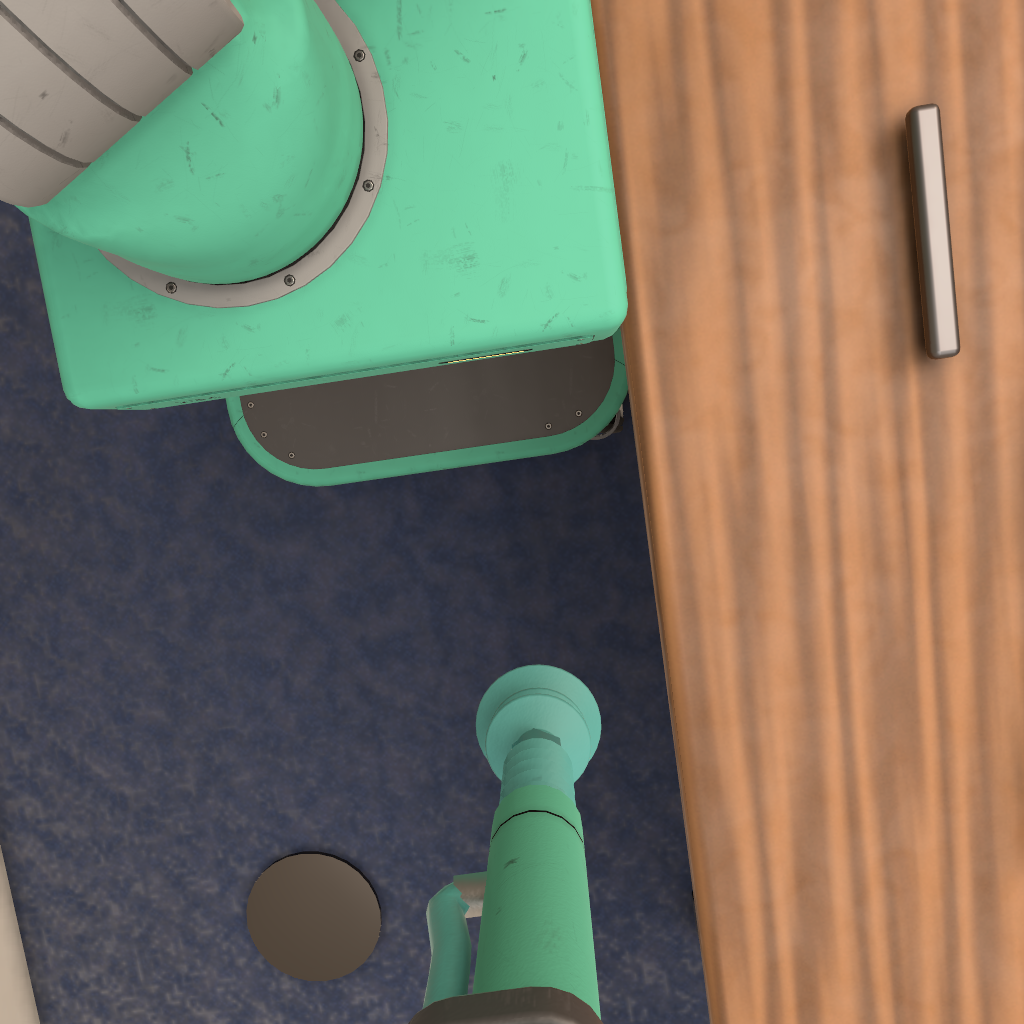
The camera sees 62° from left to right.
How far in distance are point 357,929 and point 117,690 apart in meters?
0.54

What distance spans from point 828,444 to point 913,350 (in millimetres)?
78

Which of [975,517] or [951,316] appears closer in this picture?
[951,316]

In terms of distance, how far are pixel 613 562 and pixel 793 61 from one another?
2.775 feet

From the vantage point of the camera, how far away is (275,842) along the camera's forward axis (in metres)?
1.37

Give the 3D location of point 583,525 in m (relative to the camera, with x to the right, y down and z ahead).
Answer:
(0.108, 0.020, 1.287)

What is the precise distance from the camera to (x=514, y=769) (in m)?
0.18

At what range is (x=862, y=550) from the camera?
1.822ft

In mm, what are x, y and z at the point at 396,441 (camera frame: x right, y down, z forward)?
(-139, -85, 1025)

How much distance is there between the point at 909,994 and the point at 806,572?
0.31m

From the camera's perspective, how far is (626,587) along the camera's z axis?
1.29m

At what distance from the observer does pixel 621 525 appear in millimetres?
1284

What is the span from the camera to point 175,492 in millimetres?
1315

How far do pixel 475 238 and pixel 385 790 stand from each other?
3.626 feet

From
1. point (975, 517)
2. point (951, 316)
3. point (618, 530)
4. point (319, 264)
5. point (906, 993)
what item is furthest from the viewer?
point (618, 530)

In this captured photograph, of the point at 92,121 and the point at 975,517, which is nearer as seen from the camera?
the point at 92,121

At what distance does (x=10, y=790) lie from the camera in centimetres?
138.8

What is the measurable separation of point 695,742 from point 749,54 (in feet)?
1.44

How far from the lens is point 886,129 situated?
52.5cm

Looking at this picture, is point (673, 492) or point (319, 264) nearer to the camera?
point (319, 264)

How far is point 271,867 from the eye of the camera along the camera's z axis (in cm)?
136.8

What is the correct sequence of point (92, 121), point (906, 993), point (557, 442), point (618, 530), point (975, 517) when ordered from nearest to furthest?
point (92, 121)
point (975, 517)
point (906, 993)
point (557, 442)
point (618, 530)

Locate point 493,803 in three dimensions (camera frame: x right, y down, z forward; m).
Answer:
(-0.029, 0.460, 1.347)
